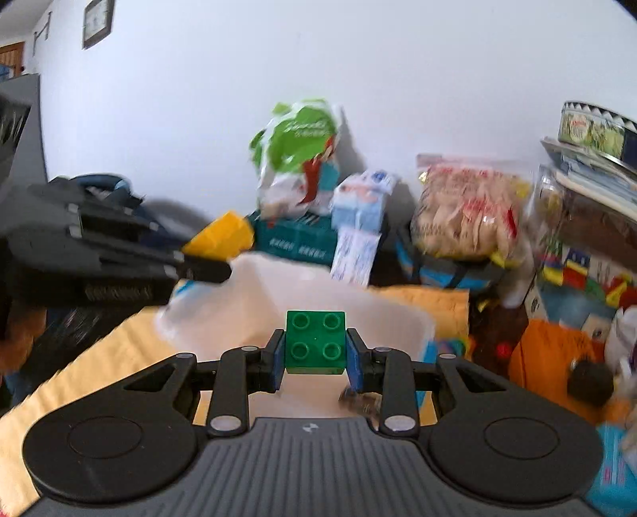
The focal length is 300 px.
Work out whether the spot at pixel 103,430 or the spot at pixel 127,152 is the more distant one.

The spot at pixel 127,152

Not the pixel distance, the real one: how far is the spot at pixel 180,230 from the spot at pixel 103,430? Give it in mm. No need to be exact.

1133 millimeters

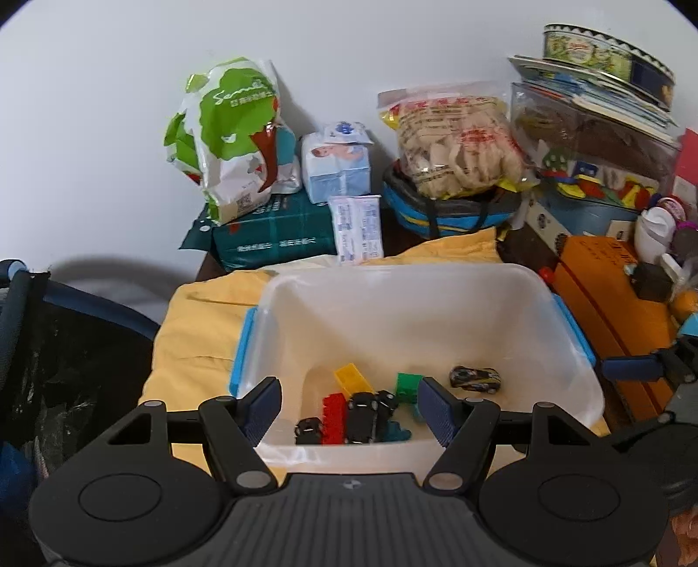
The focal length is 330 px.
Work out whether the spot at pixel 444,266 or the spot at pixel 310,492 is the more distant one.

The spot at pixel 444,266

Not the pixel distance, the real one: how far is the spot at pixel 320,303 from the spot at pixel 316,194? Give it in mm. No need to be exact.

248 millimeters

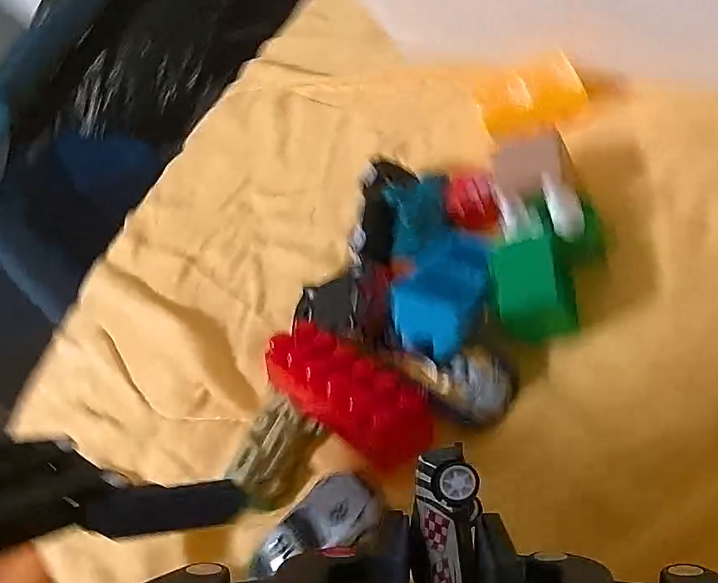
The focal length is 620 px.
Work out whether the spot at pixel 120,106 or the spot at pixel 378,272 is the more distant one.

The spot at pixel 120,106

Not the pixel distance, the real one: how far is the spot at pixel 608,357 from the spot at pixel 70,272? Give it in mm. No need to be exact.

501 millimeters

